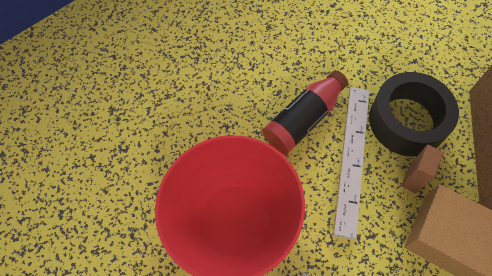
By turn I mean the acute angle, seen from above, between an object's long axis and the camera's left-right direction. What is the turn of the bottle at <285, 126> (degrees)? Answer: 45°
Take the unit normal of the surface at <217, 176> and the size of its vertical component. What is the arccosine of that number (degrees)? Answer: 55°
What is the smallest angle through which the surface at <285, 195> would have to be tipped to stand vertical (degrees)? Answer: 27°
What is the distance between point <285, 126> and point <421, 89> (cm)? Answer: 20.7 centimetres
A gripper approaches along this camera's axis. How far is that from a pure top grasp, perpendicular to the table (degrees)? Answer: 25°
